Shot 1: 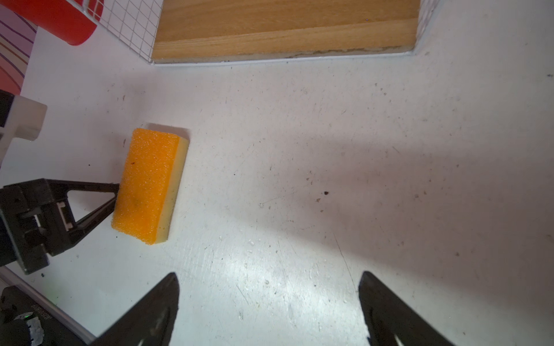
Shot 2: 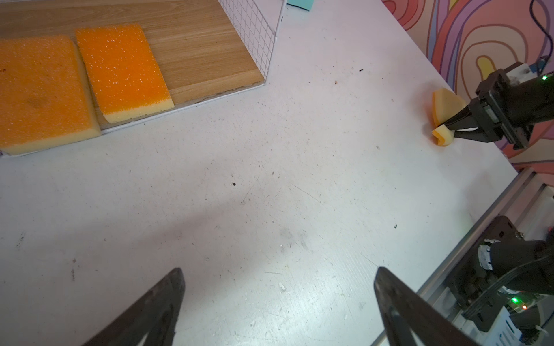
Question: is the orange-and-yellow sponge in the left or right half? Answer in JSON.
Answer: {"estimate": "left"}

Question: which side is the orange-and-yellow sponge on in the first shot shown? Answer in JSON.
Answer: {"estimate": "left"}

